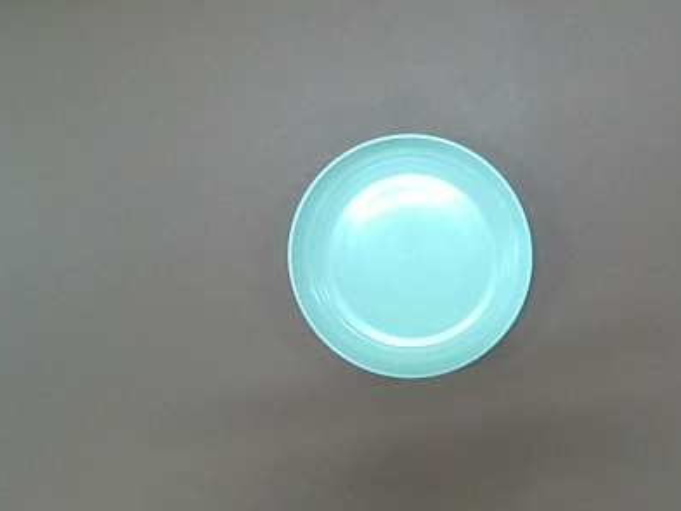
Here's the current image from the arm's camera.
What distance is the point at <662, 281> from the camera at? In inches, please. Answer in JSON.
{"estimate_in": 21.2}
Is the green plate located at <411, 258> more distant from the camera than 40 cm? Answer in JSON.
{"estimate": true}
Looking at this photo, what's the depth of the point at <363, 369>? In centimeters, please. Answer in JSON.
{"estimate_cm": 57.6}
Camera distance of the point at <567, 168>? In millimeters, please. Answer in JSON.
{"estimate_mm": 546}
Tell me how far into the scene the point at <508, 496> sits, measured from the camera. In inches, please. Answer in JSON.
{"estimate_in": 22.1}
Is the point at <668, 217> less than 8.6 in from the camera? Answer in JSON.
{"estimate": false}
